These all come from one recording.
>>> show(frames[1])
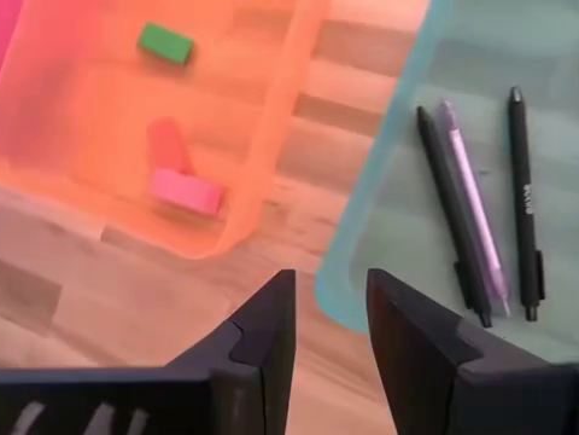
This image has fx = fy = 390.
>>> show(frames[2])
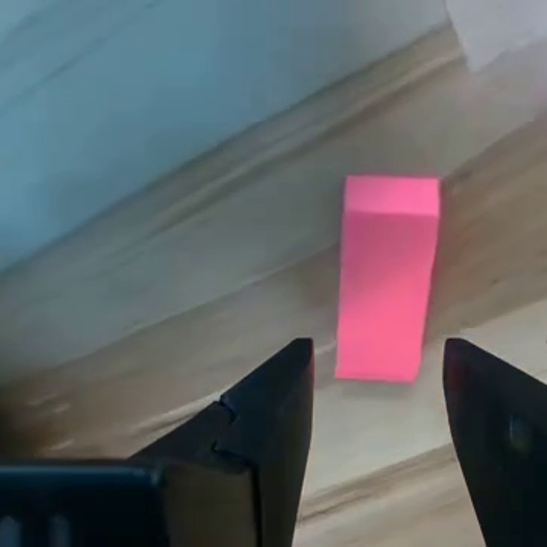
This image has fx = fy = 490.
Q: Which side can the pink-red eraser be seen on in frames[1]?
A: left
